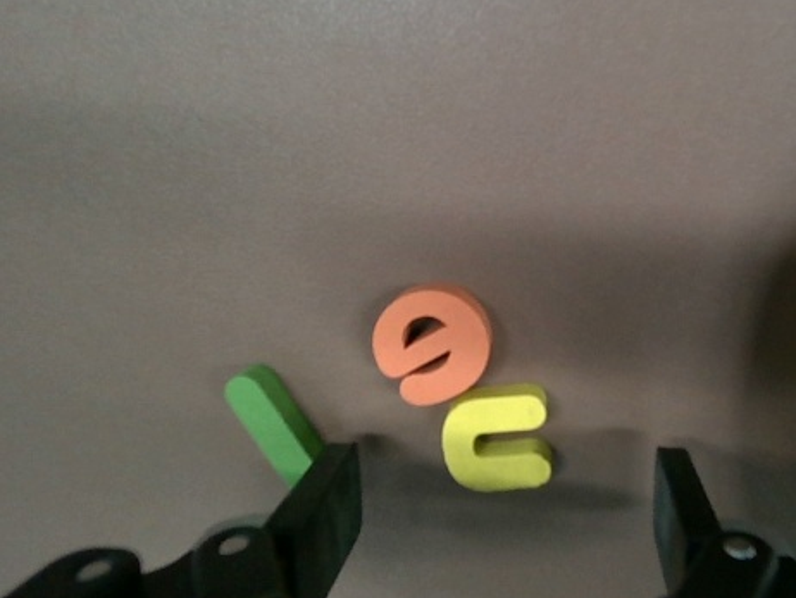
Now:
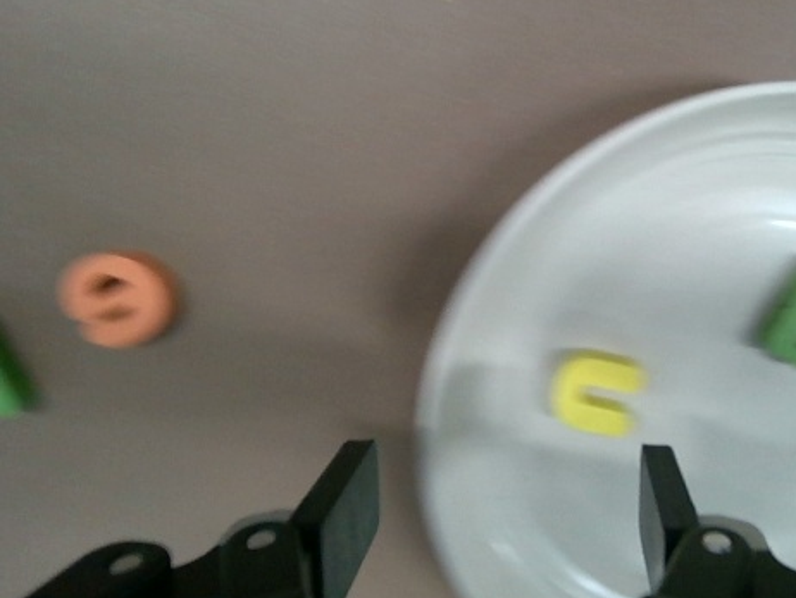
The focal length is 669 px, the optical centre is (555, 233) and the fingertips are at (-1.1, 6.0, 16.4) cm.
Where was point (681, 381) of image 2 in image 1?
out of view
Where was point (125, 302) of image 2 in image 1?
[439, 346]
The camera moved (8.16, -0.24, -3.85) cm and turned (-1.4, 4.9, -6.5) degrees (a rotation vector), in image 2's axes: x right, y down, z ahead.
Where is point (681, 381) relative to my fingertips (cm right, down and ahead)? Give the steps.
Match in image 1: out of view, so can't triangulate
Depth ≈ 20.4 cm
Right of the camera = (x − centre x) × depth / focal length = (681 − 555) × 20.4 / 669 = 3.8 cm
Down from the camera = (y − centre y) × depth / focal length = (381 − 233) × 20.4 / 669 = 4.5 cm
Offset = (right, down, depth) − fingertips = (3.8, 4.5, 20.4) − (-1.1, 6.0, 16.4) = (4.9, -1.5, 4.0) cm
Between the fingers? no
